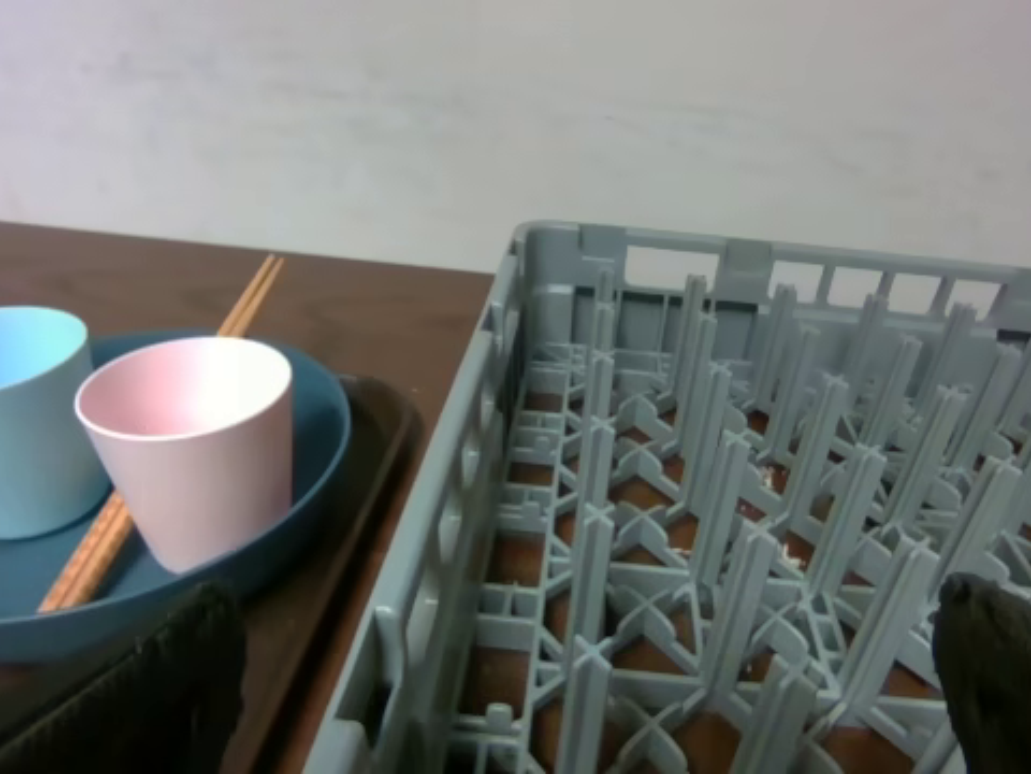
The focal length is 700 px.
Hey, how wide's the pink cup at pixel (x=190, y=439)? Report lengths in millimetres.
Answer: Approximately 73 millimetres.
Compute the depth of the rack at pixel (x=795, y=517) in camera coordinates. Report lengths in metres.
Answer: Approximately 0.352 metres.
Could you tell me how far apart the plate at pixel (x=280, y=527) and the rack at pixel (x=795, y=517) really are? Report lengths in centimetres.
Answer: Approximately 24.1 centimetres.
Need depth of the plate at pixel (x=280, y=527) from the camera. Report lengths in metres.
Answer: Approximately 0.277 metres.
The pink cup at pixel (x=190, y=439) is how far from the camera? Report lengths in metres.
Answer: Approximately 0.243 metres.
